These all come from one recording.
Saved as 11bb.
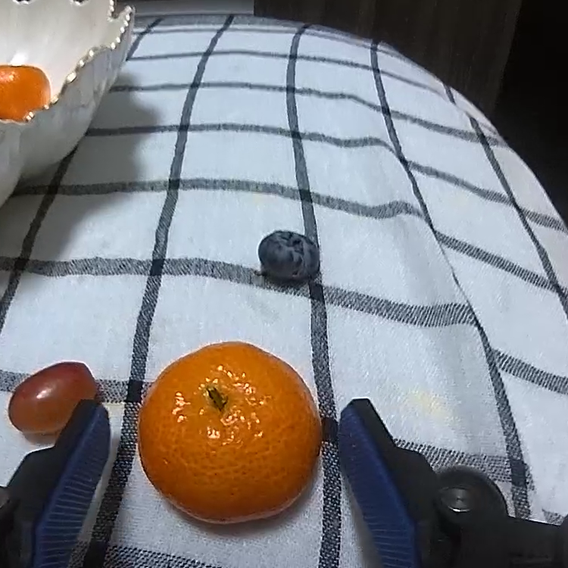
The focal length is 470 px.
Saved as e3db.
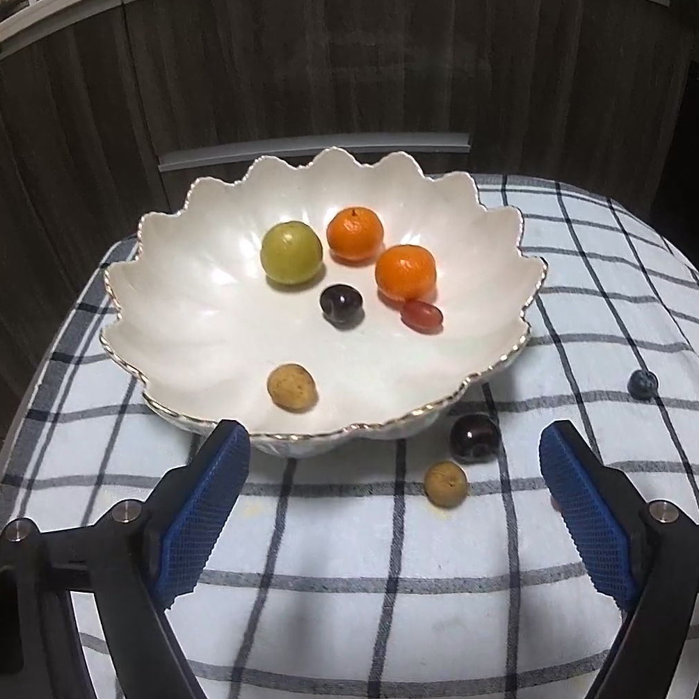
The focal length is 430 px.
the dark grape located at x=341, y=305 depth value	0.283 m.
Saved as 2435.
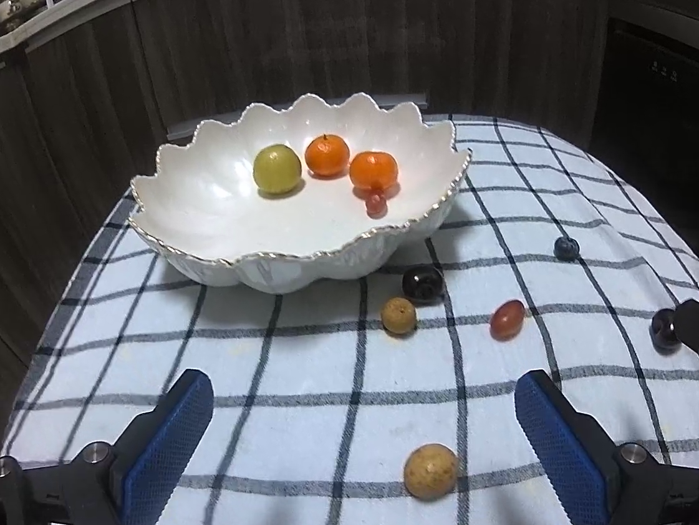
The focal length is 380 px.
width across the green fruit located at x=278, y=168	0.047 m.
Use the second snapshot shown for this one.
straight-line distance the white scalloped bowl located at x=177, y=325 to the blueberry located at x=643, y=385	0.319 m.
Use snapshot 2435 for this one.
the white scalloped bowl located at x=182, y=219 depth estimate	0.315 m.
